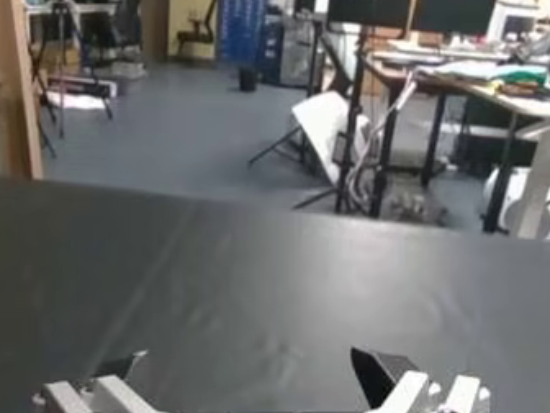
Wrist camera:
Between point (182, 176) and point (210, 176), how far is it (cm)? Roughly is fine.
roughly 16 cm
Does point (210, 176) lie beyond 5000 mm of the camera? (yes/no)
no
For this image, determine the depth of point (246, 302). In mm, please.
roughly 424 mm
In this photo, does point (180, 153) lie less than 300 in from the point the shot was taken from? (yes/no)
yes
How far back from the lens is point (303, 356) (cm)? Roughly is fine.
roughly 37 cm
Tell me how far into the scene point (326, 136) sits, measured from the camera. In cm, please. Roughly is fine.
roughly 321 cm
